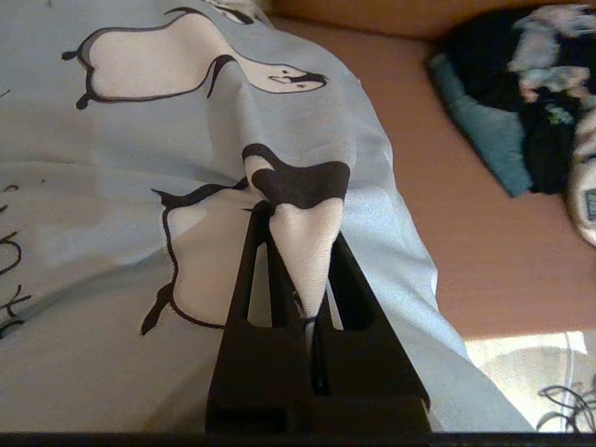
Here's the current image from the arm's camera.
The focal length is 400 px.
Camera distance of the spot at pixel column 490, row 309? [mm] Approximately 641 mm
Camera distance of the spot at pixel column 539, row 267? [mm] Approximately 691 mm
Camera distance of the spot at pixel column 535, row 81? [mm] Approximately 652 mm
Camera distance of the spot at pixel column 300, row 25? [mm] Approximately 623 mm
